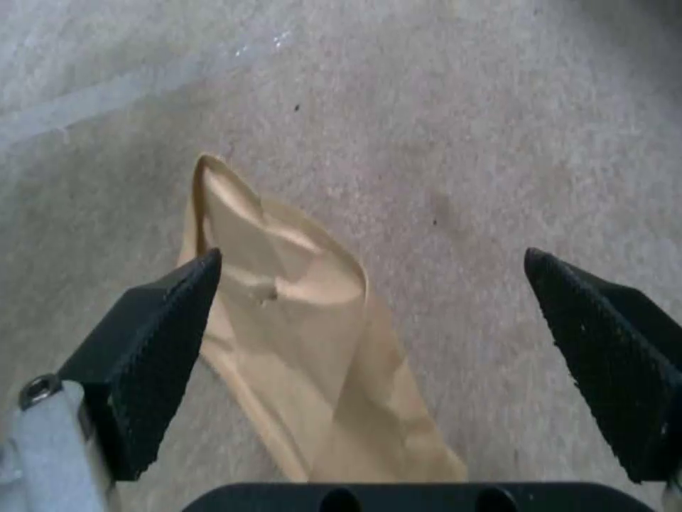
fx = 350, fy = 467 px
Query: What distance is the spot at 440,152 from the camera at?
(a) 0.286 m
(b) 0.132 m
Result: a
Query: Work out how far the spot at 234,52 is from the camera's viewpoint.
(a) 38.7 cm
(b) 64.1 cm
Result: a
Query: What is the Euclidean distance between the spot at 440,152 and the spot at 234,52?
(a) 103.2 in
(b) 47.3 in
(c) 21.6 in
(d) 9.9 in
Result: d
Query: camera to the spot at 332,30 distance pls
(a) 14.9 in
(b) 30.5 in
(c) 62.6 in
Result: a
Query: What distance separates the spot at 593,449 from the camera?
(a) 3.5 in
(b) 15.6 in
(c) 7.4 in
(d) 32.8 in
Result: c
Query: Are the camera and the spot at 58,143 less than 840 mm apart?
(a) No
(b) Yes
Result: b
